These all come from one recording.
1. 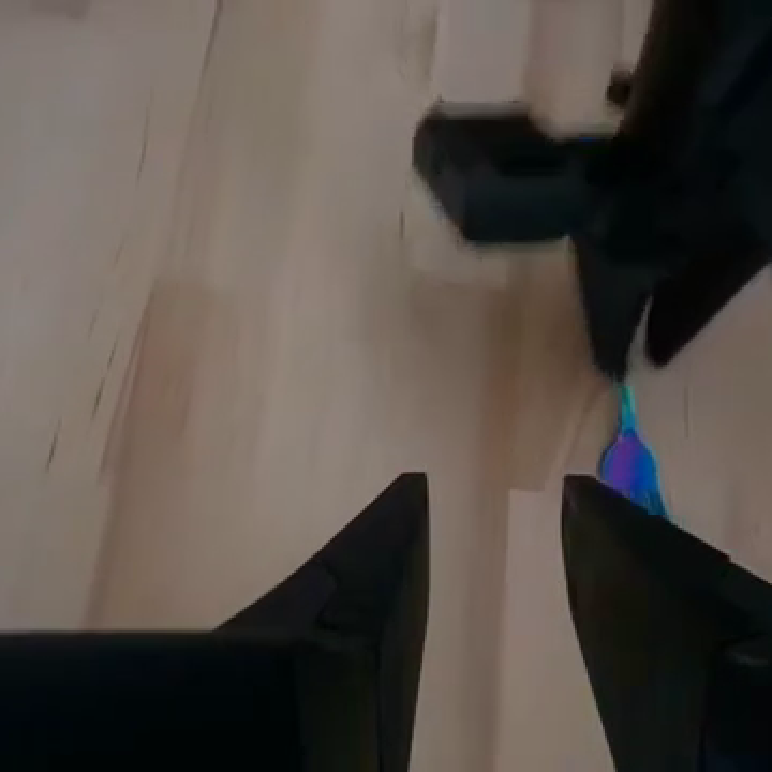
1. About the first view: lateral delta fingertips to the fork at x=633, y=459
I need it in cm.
right by 6.4 cm
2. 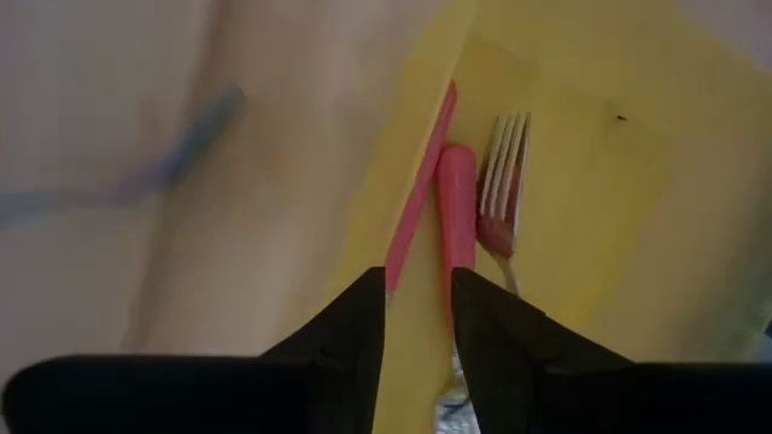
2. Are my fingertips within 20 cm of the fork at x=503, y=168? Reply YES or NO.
YES
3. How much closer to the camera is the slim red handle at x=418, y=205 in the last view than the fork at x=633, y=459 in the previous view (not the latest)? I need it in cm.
9.1 cm
